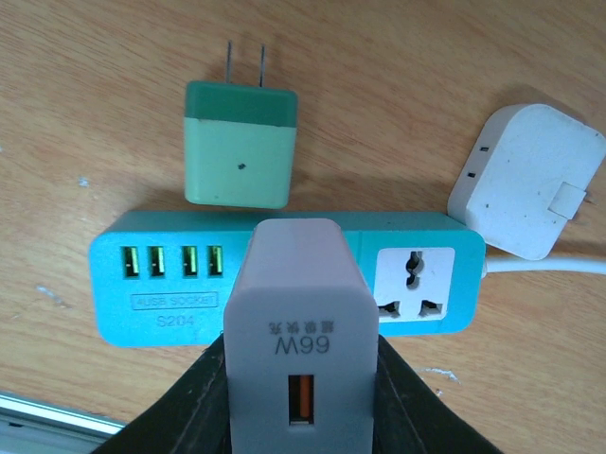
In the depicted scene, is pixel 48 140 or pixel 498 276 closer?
pixel 48 140

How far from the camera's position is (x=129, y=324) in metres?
0.143

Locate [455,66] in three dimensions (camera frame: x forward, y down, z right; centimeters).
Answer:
(16.3, -7.0, 6.9)

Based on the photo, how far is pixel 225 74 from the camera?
152 mm

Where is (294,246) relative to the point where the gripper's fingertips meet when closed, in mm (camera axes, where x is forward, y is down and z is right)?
(-7, -29, -2)

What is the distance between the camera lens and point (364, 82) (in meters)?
0.160

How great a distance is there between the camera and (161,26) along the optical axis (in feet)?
0.475

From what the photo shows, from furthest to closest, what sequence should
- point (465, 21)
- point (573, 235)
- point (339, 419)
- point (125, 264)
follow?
point (573, 235) > point (465, 21) > point (125, 264) > point (339, 419)

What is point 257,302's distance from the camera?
0.065 metres

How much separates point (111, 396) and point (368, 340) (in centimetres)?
17.2

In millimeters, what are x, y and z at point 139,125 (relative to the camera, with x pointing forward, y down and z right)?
(153, -41, -67)

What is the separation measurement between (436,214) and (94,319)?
0.557 ft

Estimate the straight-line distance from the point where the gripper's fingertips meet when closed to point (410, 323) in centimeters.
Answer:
8.0

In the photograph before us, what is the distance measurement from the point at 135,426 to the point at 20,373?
16.9 centimetres

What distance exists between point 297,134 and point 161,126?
0.058 meters

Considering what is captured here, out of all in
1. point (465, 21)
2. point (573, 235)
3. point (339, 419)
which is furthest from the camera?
point (573, 235)

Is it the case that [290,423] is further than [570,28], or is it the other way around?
[570,28]

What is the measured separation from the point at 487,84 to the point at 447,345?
135 mm

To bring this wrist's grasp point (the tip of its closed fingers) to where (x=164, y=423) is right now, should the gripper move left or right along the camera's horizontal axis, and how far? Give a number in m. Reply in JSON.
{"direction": "left", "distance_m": 0.020}

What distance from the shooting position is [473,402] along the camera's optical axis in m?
0.216

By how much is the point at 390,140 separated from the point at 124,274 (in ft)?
0.410

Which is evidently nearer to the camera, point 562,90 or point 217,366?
point 217,366

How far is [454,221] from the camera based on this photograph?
0.165 m

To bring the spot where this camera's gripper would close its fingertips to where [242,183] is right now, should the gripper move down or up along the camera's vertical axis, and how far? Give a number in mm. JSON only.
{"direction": "up", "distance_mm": 49}

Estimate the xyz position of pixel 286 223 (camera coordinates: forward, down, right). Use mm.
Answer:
(110, 0, -4)

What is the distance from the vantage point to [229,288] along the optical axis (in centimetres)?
14.4

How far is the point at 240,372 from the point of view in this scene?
6.7 centimetres
